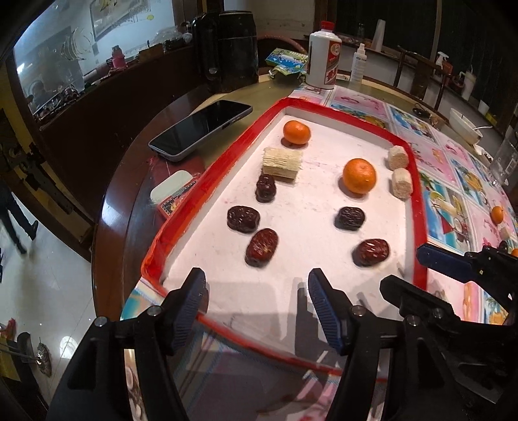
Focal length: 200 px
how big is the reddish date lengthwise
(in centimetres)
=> About 3.2 centimeters.
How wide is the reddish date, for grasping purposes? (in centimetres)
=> About 1.9 centimeters.
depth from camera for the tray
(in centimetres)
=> About 16.8 centimeters.
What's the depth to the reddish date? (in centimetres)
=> About 13.7 centimeters.
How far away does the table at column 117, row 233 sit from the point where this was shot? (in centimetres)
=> About 20.9 centimeters.
